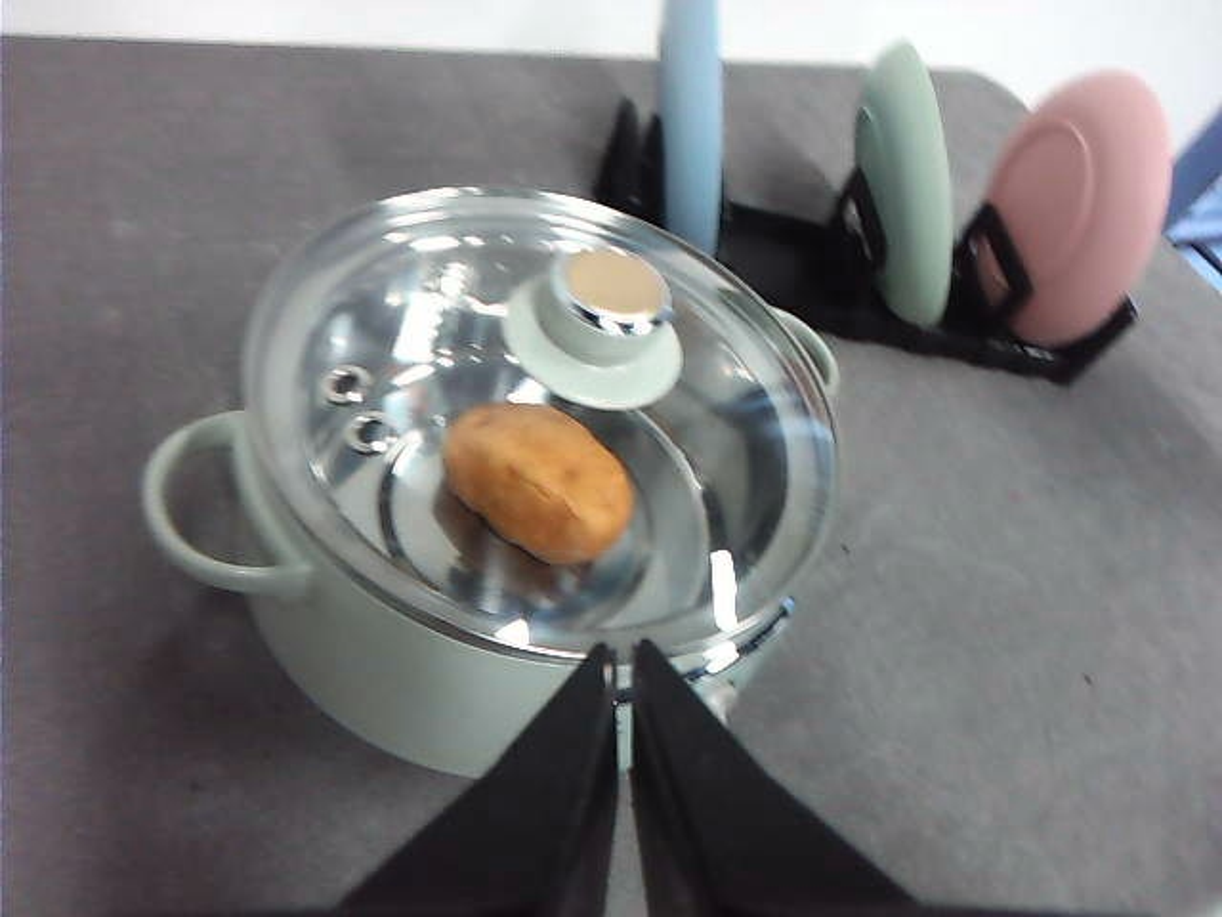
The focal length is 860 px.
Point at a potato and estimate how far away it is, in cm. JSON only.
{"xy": [548, 488], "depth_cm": 37.2}
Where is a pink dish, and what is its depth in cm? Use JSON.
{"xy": [1079, 186], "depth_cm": 59.2}
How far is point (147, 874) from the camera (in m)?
0.330
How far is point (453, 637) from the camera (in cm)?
27.7
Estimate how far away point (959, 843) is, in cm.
43.8
